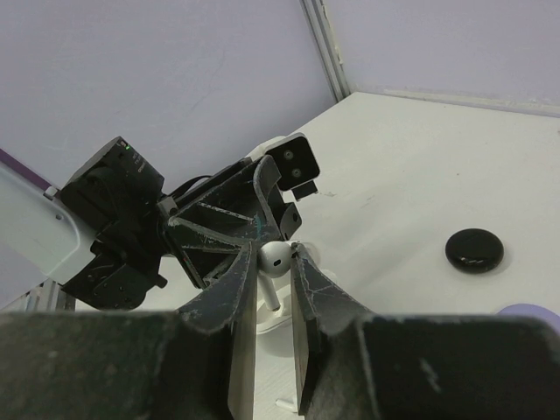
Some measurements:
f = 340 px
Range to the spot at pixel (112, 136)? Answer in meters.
0.640 meters.
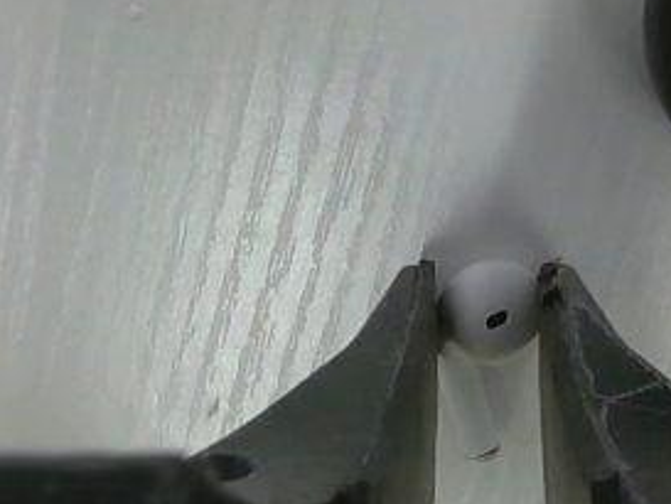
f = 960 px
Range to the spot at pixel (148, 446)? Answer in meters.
0.169 meters.
